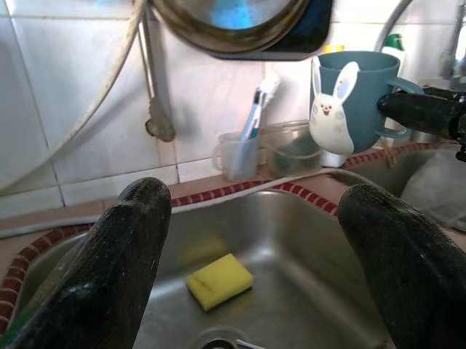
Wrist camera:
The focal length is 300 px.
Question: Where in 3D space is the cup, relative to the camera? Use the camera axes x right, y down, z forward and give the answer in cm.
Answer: (0.4, -3.0, 51.6)

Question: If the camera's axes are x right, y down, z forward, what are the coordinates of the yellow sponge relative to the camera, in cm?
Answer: (-1.8, 17.9, 48.7)

